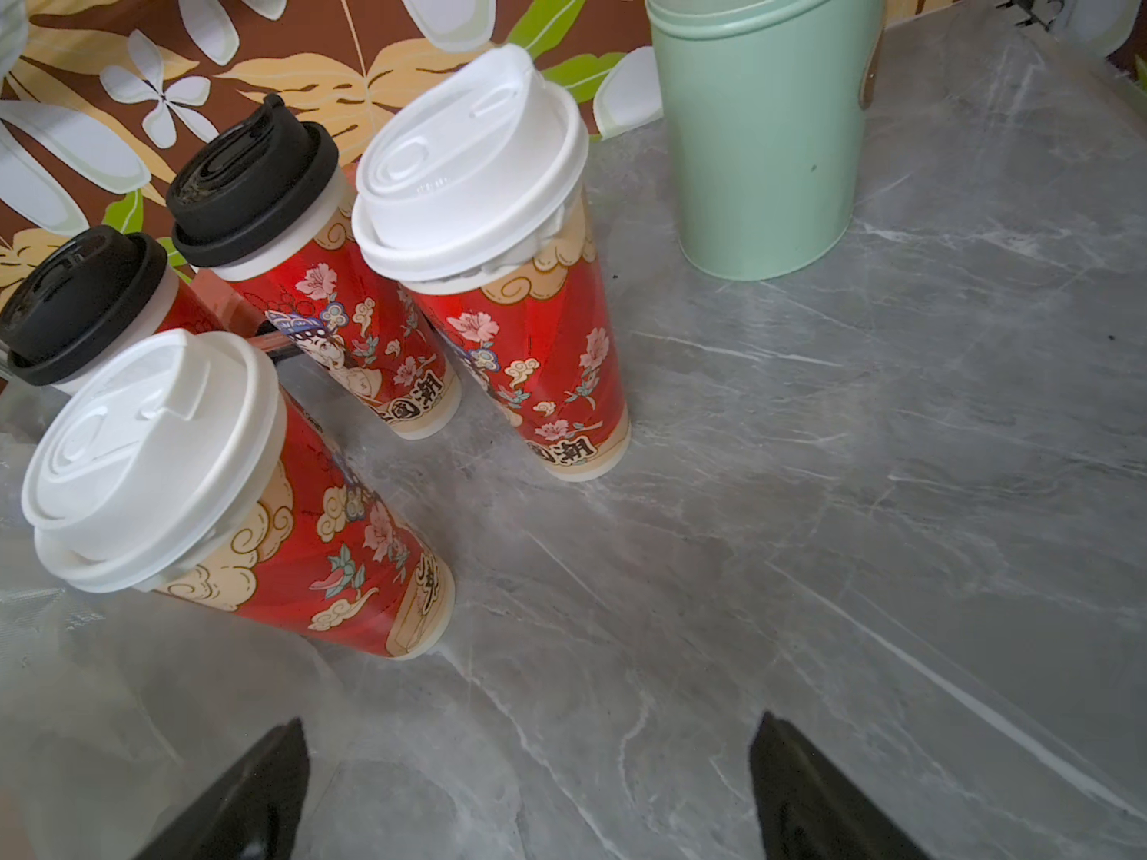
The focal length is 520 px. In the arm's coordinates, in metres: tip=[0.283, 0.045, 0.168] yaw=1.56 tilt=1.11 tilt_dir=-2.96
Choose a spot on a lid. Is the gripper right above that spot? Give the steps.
Lid: at (86, 293)
Spot straight below the gripper: (656, 809)
Error right in the picture ~ -0.199 m
Error up in the picture ~ 0.177 m
Picture right, in the arm's axes = (cos(yaw), sin(yaw)) = (cos(1.56), sin(1.56)) = (0.011, 1.000)
Picture up, in the arm's axes = (-sin(yaw), cos(yaw)) = (-1.000, 0.011)
Move = error right * picture right + error up * picture up = -0.199 * (0.011, 1.000) + 0.177 * (-1.000, 0.011) = (-0.179, -0.197) m
Target = tip + move = (0.283, 0.045) + (-0.179, -0.197) = (0.104, -0.152) m
Distance to move = sqrt((-0.179)**2 + (-0.197)**2) = 0.266 m
Lined up (within 0.02 m)? 0.266 >= 0.02, so no
